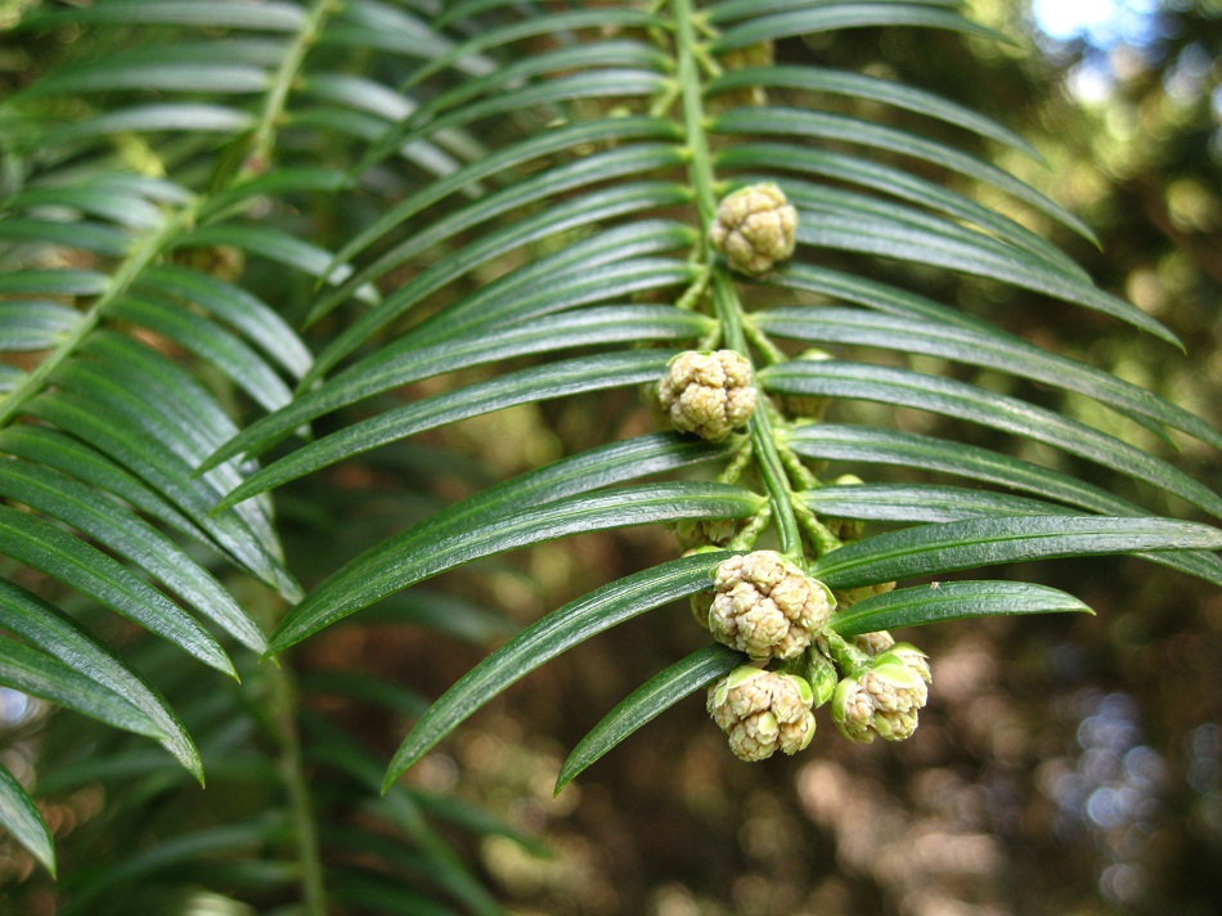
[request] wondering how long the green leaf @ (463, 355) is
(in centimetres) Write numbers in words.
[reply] Four centimetres.
